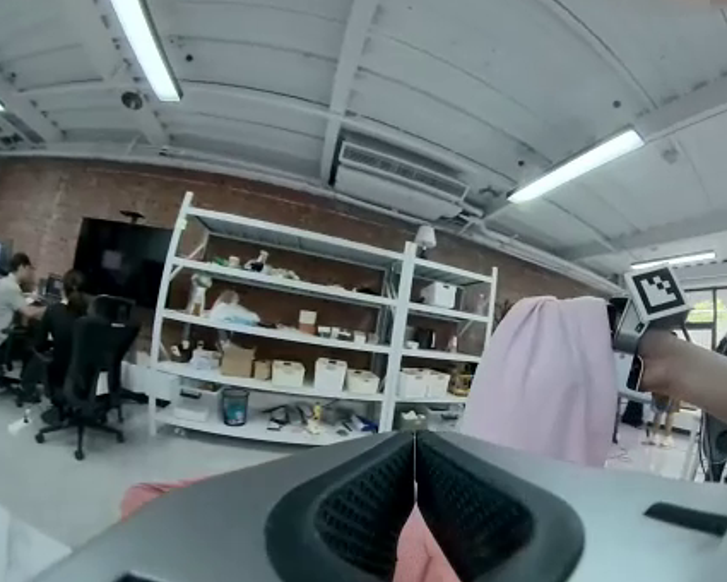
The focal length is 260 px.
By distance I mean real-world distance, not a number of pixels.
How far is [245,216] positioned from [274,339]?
1.460 m

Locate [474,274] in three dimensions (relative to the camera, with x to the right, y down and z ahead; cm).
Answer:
(123.5, -19.4, 271.0)

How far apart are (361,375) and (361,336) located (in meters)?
0.399

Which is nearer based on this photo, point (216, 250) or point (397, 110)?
point (397, 110)

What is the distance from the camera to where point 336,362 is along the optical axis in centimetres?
256.4

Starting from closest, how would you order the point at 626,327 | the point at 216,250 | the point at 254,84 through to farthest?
the point at 626,327, the point at 254,84, the point at 216,250

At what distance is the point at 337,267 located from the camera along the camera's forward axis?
306.1 cm

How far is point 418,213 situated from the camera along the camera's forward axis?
315.6 cm

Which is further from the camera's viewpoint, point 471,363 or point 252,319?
point 471,363

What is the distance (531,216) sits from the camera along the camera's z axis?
305.9 cm

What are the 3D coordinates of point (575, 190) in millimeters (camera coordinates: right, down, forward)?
(2362, -1207, 2249)

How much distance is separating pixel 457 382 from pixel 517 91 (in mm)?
2924

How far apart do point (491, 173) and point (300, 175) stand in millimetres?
2192

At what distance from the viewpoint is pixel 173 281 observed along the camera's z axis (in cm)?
248.7

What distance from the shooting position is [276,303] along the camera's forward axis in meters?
2.872

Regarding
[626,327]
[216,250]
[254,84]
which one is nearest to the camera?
[626,327]

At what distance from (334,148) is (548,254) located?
3.247 metres

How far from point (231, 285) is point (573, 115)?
3.607 m

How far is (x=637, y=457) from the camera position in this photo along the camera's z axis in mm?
1784

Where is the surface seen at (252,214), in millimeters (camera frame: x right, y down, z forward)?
(-1318, -889, 2975)

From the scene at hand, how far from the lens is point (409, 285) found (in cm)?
244.1

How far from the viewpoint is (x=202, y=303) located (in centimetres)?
223.5

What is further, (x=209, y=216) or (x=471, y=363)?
(x=471, y=363)
